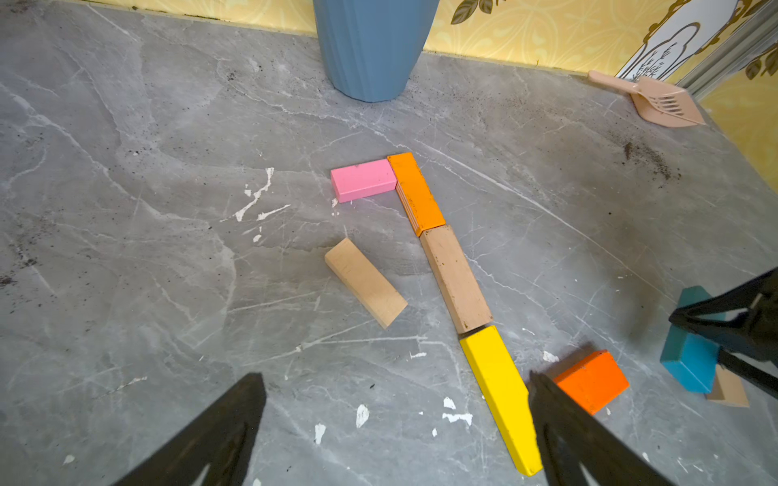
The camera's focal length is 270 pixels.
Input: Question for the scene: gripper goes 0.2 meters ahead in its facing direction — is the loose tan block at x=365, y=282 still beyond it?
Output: No.
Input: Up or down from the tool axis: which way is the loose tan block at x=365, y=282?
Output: down
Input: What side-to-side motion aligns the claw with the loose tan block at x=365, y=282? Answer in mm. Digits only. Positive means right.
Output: -21
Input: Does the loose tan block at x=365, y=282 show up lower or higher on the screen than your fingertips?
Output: Higher.
